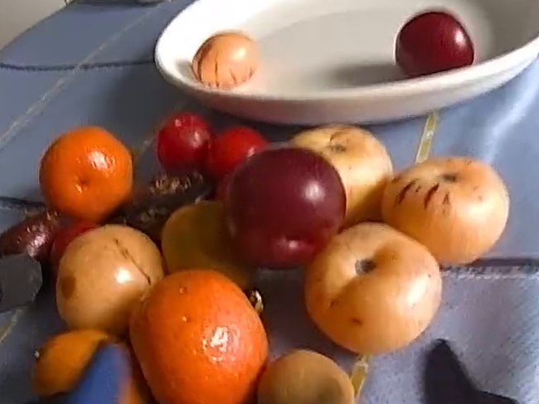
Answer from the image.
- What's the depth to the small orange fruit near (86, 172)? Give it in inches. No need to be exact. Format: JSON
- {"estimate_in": 9}
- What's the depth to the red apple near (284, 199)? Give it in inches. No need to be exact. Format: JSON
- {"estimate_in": 6}
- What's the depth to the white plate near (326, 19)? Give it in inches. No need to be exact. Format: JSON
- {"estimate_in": 14}
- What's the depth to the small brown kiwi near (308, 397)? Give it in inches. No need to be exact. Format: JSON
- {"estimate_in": 5}
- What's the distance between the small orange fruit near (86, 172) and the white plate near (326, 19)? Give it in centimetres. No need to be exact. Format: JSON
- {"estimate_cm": 23}
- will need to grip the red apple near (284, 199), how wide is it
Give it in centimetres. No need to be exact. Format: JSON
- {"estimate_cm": 4}
